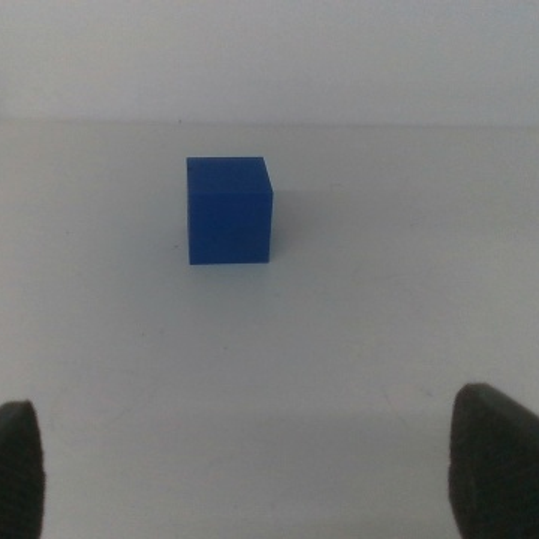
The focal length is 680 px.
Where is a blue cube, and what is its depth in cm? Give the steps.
Location: (229, 210)
Edges: (229, 158), (231, 263)
Apparent size = √((231 − 229)² + (263 − 158)²) = 105 px
Actual size ≈ 6.7 cm
Distance from the camera = focal length × actual size ÷ apparent size = 680 × 6.7 ÷ 105 = 43.4 cm
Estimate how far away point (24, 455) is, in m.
0.108
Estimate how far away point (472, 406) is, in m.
0.107
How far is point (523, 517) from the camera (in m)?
0.093
